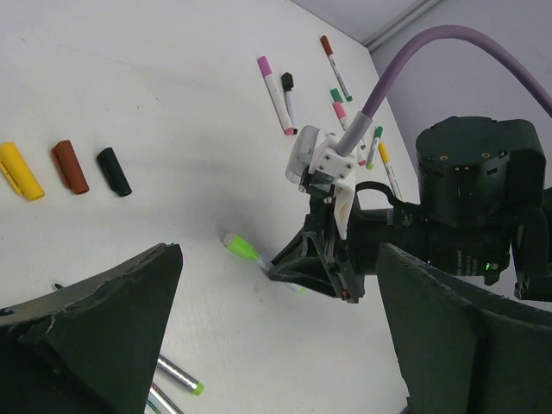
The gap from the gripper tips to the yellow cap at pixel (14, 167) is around 0.202 meters.
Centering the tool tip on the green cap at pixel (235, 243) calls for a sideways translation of 0.043 meters to the left.
